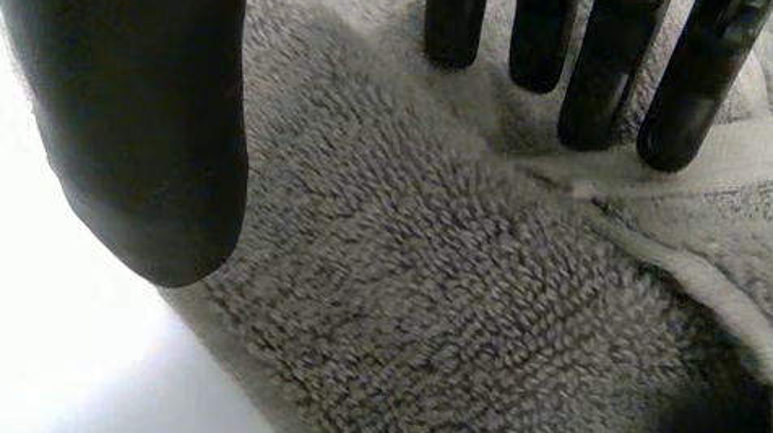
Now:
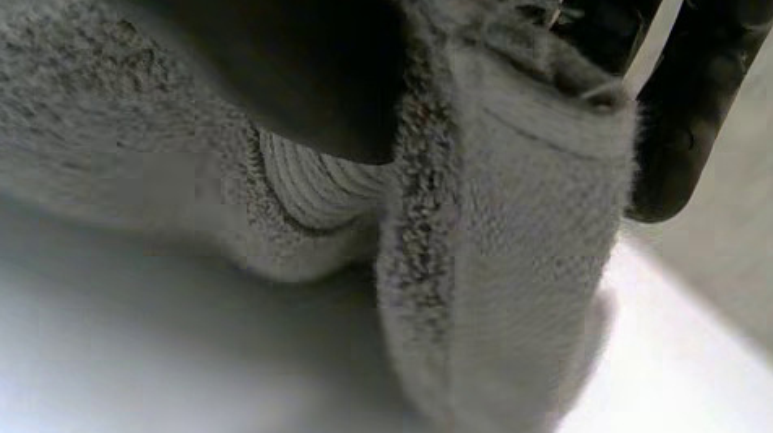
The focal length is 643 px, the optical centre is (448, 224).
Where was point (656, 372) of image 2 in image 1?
out of view
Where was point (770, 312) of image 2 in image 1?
out of view
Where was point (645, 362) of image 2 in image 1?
out of view
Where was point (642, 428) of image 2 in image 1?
out of view
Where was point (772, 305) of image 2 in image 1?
out of view
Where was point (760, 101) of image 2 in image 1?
out of view
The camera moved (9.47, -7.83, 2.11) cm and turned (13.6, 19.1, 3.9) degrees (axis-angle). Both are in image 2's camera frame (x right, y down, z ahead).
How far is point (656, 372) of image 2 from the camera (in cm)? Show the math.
Same point in image 1: out of view, so can't triangulate
Depth by eye ≈ 55.2 cm
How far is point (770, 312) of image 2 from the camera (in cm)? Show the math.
Same point in image 1: out of view, so can't triangulate
Depth by eye ≈ 63.4 cm
